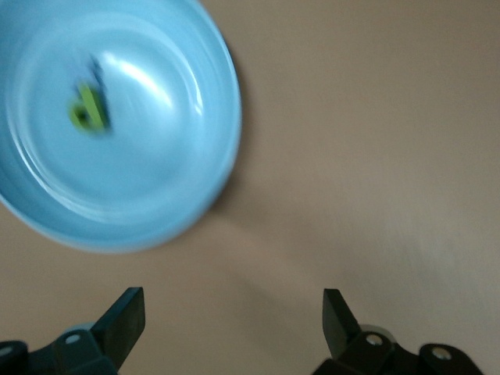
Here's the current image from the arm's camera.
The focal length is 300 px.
Q1. Sideways and up-down adjustment to point the claw at the blue plate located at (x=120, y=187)? Reply in plain English.
A1. Aiming the tool tip at the blue plate without moving forward requires 3.6 inches to the left and 2.3 inches up.

Q2. How much more forward travel do the fingers need to be level with the blue plate? Reply in plain English.
A2. Along the tool axis, the blue plate sits beyond the tool tip by 3.0 inches.

